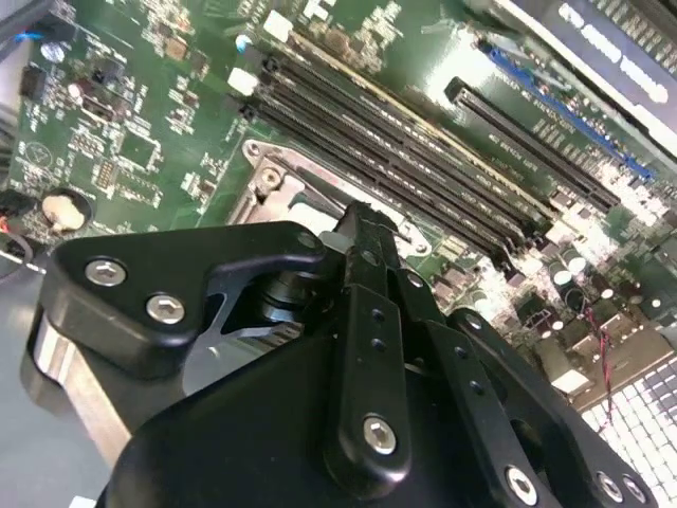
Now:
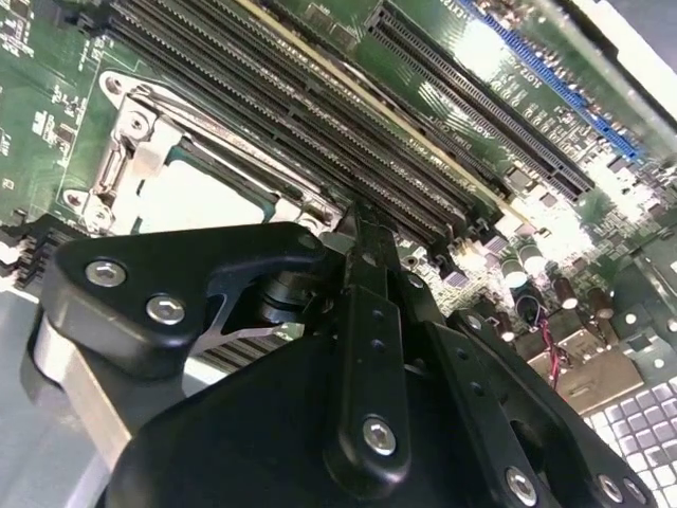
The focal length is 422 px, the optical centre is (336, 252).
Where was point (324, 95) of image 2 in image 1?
[415, 149]
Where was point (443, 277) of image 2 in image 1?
[508, 280]
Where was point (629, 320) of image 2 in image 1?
[655, 304]
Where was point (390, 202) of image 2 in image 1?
[462, 223]
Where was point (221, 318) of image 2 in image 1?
on the gripper
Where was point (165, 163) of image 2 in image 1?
[288, 206]
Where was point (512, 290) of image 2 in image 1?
[559, 286]
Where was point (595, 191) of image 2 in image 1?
[620, 204]
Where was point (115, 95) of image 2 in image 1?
[253, 157]
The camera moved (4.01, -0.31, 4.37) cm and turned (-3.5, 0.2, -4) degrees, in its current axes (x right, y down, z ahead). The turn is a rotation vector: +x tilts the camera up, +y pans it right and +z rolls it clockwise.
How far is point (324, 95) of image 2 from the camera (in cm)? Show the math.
In image 1: (415, 149)
Lens distortion: small
Without the rotation = (415, 149) rotated by (3.5, -0.2, 4) degrees = (423, 127)
Shift in x = 423 - 324 = 99 px
Pixels from centre = 423 - 336 = 87 px
Depth = (focal length * move right - pixels from centre * move ahead) / shift = (422 * 4.01 - 87 * 4.37) / 99 = (1692.22 - 380.19) / 99 = 1312.03 / 99 = 13.3 cm
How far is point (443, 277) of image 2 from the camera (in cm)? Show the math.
In image 1: (508, 280)
Lens distortion: small
Without the rotation = (508, 280) rotated by (3.5, -0.2, 4) degrees = (504, 266)
Shift in x = 504 - 443 = 61 px
Pixels from centre = 504 - 336 = 168 px
Depth = (focal length * move right - pixels from centre * move ahead) / shift = (422 * 4.01 - 168 * 4.37) / 61 = (1692.22 - 734.16) / 61 = 958.06 / 61 = 15.7 cm
